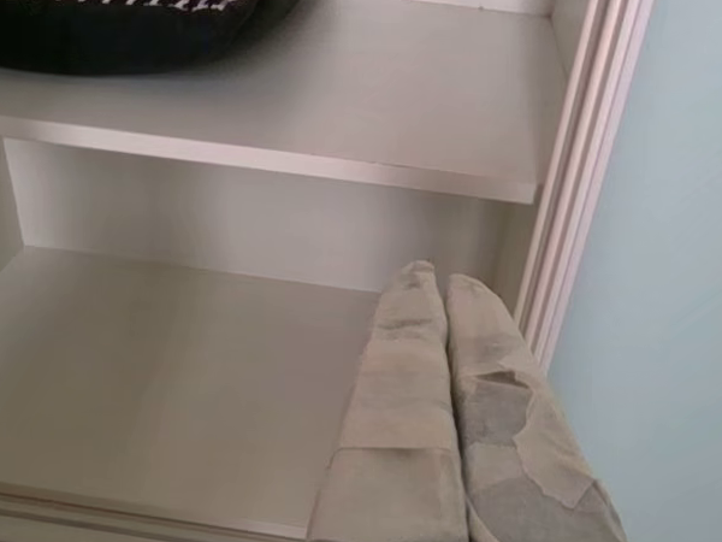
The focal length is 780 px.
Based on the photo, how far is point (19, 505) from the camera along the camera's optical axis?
0.849 metres

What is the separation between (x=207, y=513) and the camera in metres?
0.856

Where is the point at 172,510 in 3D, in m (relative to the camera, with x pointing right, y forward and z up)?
(-0.214, 0.855, -0.269)

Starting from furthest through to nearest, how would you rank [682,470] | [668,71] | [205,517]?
[205,517] > [682,470] > [668,71]

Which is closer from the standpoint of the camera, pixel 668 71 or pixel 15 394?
pixel 668 71

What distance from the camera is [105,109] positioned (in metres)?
0.636

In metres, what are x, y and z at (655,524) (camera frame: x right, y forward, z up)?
(0.248, 0.636, -0.213)

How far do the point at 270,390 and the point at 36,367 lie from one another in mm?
312

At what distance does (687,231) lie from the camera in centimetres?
49.3

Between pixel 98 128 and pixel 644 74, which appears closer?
pixel 644 74

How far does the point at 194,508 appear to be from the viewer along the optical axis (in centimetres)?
86.1

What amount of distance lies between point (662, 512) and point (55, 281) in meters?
0.922

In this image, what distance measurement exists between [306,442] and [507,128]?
484 mm

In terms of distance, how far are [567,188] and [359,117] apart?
0.238 metres

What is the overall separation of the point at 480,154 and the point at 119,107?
0.292 metres

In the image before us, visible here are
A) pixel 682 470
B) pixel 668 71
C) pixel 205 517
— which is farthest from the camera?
pixel 205 517

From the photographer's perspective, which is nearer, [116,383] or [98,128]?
[98,128]

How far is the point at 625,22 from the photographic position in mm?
412

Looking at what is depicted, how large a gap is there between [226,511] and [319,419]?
17.3 centimetres

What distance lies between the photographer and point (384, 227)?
3.851ft

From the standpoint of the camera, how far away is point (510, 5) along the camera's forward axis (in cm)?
96.1

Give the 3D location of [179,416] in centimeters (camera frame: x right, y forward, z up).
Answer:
(-23.2, 97.5, -18.4)

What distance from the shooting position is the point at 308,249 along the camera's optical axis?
120.8 centimetres
